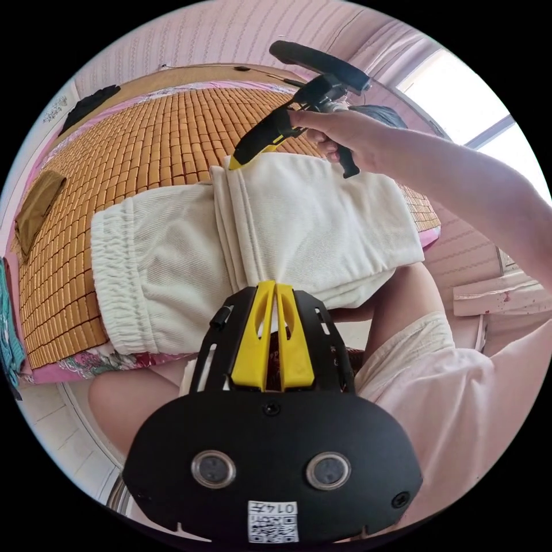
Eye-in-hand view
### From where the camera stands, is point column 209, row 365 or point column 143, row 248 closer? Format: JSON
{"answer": "point column 209, row 365"}

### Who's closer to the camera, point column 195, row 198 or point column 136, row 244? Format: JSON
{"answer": "point column 136, row 244"}

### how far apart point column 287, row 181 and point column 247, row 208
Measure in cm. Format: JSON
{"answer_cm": 9.0}

